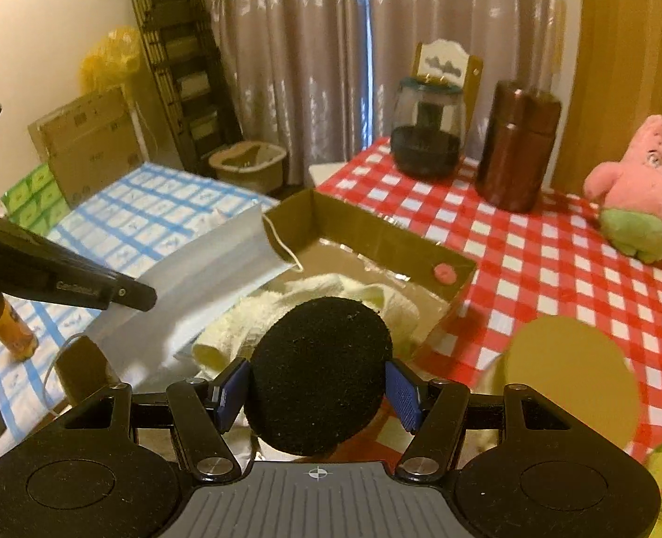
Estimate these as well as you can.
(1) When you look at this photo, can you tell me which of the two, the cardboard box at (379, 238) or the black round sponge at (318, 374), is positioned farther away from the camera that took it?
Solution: The cardboard box
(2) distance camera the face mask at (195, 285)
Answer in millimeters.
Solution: Roughly 255 millimeters
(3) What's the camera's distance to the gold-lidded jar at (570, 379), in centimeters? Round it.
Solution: Roughly 14 centimeters
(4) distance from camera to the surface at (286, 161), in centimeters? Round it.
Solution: Roughly 193 centimeters
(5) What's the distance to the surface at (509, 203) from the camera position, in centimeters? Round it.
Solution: Roughly 49 centimeters
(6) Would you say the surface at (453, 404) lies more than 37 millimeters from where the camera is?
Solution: Yes
